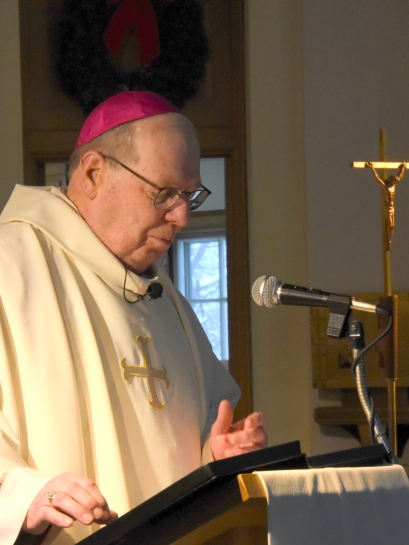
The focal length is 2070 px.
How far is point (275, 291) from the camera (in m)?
5.137
